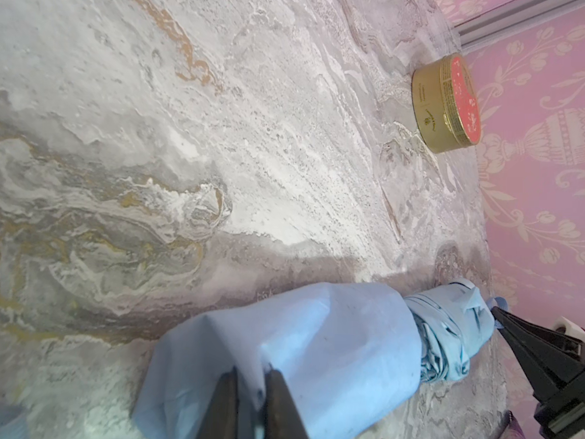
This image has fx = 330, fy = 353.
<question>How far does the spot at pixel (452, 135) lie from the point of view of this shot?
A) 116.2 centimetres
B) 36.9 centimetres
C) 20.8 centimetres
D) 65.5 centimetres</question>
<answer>B</answer>
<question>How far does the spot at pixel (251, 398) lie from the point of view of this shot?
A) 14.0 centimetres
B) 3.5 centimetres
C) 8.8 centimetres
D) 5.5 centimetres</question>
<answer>C</answer>
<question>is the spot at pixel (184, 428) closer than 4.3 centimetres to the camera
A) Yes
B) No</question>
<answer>B</answer>
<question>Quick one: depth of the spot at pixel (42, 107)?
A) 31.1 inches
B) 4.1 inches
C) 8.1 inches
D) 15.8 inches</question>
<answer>B</answer>
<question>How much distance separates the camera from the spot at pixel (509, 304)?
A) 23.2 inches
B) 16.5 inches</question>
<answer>A</answer>
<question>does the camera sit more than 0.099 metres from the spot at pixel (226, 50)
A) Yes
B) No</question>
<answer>A</answer>
